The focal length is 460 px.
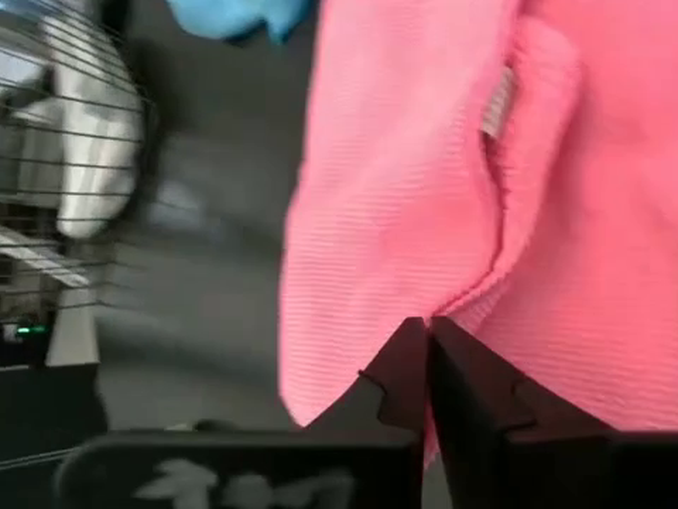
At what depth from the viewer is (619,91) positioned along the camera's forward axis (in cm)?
10.9

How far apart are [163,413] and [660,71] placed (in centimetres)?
36.4

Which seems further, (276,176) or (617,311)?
(276,176)

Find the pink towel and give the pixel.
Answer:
(471, 289)

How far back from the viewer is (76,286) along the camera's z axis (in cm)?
59.2

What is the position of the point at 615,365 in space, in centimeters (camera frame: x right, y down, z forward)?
(6.6, 2.6, 10.2)

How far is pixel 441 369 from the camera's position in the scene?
0.279ft

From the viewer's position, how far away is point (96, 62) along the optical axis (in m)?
0.412

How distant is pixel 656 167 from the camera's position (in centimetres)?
10.2

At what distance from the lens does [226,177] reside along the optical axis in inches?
11.64

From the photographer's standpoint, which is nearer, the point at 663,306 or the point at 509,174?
the point at 663,306

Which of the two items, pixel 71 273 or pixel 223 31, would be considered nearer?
pixel 223 31

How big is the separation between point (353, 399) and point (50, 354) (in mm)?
799

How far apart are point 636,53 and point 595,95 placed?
13mm

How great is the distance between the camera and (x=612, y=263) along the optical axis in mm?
107

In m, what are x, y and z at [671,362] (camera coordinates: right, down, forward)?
(0.074, 0.024, 0.094)

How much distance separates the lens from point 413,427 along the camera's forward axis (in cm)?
5.7

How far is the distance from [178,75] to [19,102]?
27.2 centimetres
